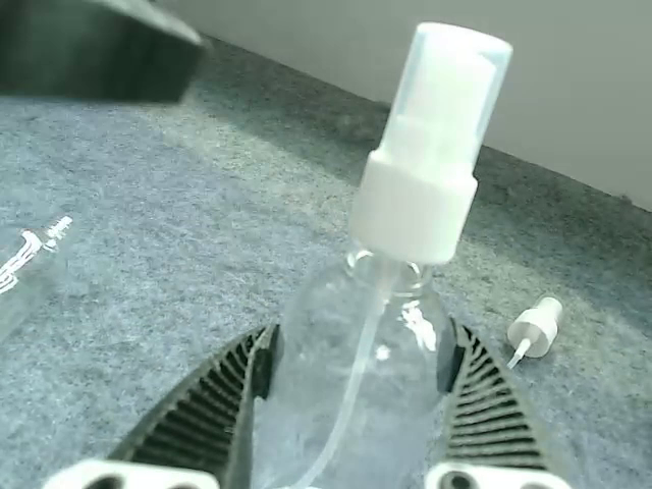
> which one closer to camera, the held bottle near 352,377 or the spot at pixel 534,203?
The held bottle near 352,377
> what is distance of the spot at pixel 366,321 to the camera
9.4cm
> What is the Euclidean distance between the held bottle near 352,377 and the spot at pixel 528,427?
3.4cm
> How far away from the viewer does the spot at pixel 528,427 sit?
8.5cm
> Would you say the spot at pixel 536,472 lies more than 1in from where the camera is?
Yep
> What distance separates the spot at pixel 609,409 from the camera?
24.3cm
